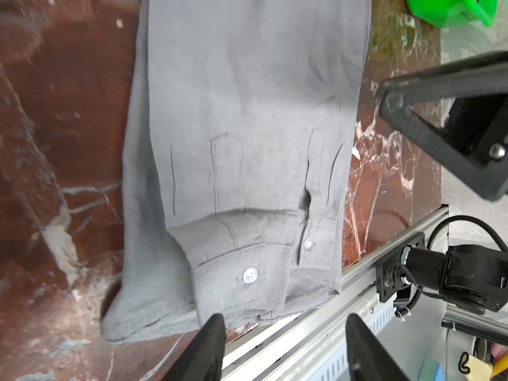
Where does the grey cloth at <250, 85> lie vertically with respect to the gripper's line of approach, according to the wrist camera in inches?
up by 3

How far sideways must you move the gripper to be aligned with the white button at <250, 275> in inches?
left by 1

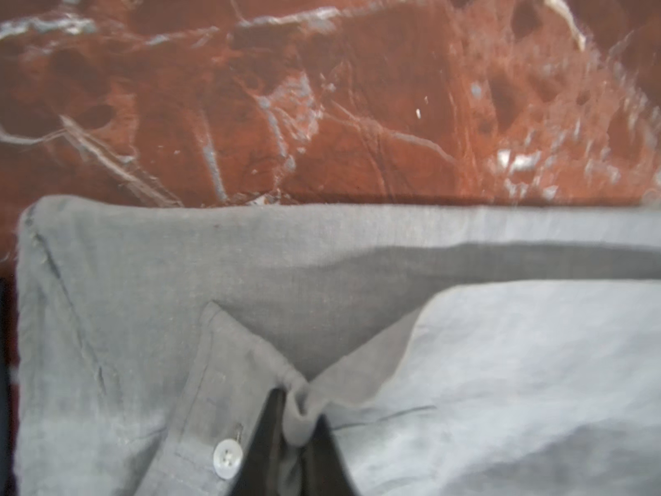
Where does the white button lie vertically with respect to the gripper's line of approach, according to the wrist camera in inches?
down by 1

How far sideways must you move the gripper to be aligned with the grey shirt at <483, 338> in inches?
right by 3

